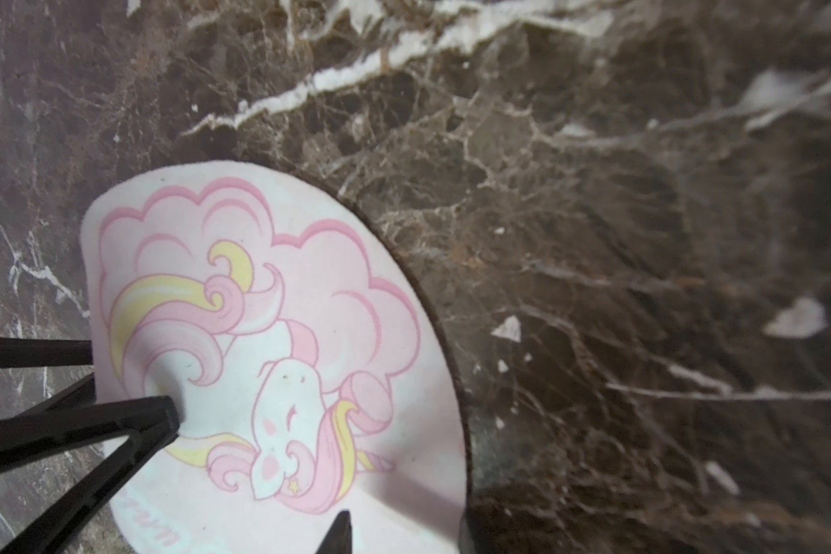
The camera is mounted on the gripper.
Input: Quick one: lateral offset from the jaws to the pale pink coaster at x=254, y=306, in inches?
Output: Left 2.3 inches
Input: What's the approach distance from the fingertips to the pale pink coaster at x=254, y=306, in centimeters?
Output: About 4.4 centimeters
